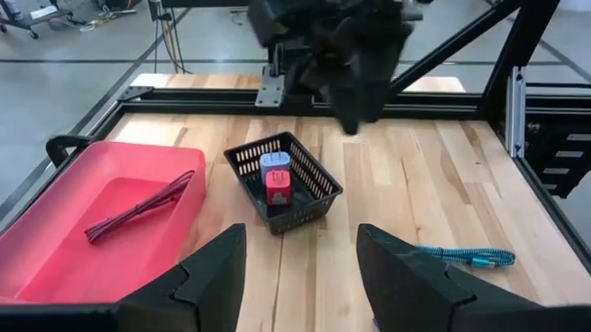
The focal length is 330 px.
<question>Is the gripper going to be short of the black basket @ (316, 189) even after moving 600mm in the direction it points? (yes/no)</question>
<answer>No</answer>
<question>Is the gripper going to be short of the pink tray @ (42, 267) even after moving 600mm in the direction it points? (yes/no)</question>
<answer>No</answer>
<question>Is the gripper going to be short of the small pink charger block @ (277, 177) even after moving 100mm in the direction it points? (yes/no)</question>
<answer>Yes</answer>
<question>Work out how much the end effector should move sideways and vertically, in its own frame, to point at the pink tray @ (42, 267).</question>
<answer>Left 306mm; down 189mm</answer>
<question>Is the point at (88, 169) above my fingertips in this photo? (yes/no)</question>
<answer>Yes</answer>
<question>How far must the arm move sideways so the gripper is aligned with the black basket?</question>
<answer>Right 50mm</answer>
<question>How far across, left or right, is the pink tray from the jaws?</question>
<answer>Left 306mm</answer>
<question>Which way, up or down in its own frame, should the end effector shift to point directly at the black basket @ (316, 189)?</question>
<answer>Down</answer>
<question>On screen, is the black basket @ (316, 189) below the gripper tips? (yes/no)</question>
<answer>No</answer>
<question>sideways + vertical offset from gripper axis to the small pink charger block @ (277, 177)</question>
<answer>Left 5mm; down 97mm</answer>
